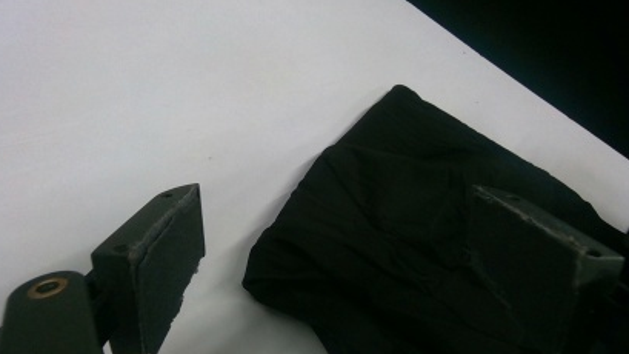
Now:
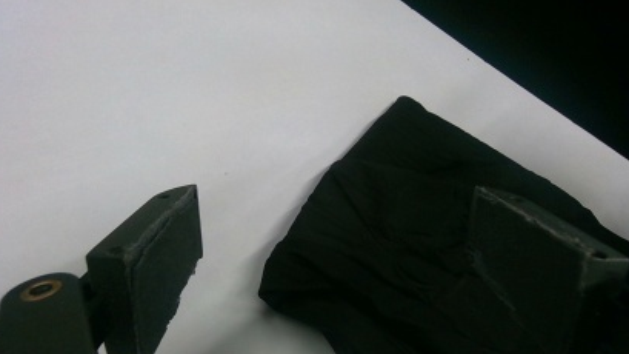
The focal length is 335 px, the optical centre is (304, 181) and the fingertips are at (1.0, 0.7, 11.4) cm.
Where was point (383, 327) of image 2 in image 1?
[377, 320]
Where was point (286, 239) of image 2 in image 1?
[274, 225]
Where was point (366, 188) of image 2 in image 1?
[360, 175]
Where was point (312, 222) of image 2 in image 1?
[303, 208]
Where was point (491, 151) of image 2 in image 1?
[488, 141]
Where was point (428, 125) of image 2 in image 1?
[423, 113]
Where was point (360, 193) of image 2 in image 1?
[354, 179]
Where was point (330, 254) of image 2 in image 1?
[320, 241]
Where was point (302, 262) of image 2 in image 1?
[291, 250]
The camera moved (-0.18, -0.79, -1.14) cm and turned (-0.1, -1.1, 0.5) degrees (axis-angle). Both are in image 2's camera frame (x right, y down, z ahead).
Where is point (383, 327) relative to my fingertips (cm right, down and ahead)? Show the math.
Same point in image 1: (377, 320)
Lens distortion: small
Without the rotation = (377, 320) rotated by (0.1, 1.1, -0.5) degrees = (385, 319)
Shift in y = 319 − 327 = -8 px, too small to triangulate
Estimated depth ≈ 15.0 cm
Right of the camera = (x − centre x) × depth ÷ focal length = (383 − 304) × 15.0 ÷ 335 = 3.5 cm
Down from the camera = (y − centre y) × depth ÷ focal length = (327 − 181) × 15.0 ÷ 335 = 6.5 cm
Offset = (right, down, depth) − fingertips = (3.5, 6.5, 15.0) − (1.0, 0.7, 11.4) = (2.5, 5.8, 3.6) cm
If I closed now, would that point be between the fingertips? no
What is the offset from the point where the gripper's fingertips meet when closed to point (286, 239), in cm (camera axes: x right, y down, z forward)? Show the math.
Same point in image 1: (274, 225)
Lens distortion: small
Without the rotation = (274, 225) rotated by (0.1, 1.1, -0.5) degrees = (281, 225)
Shift in y = 225 − 239 = -14 px
Pixels from centre = 225 − 181 = 44 px
Depth = (focal length × move down − pixels from centre × move ahead) ÷ shift = (335 × (-0.79) − 44 × (-1.14)) ÷ (-14) = (-264.65 − (-50.16)) ÷ (-14) = -214.49 ÷ (-14) = 15.3 cm
Right of the camera = (x − centre x) × depth ÷ focal length = (286 − 304) × 15.3 ÷ 335 = -0.8 cm
Down from the camera = (y − centre y) × depth ÷ focal length = (239 − 181) × 15.3 ÷ 335 = 2.6 cm
Offset = (right, down, depth) − fingertips = (-0.8, 2.6, 15.3) − (1.0, 0.7, 11.4) = (-1.8, 1.9, 3.9) cm
If I closed now, would that point be between the fingertips? no
